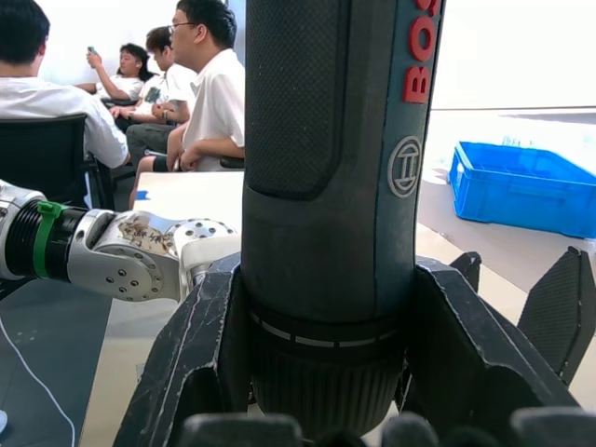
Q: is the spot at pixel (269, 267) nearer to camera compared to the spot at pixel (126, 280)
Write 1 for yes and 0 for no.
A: 1
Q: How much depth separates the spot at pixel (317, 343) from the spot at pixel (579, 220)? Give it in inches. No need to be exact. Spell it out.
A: eighteen inches
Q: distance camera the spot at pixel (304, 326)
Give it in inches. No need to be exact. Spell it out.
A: three inches
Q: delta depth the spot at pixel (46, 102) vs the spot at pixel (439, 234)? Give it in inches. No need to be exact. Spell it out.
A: twenty-two inches
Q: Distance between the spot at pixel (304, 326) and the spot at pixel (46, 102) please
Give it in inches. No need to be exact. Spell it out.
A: fifty inches
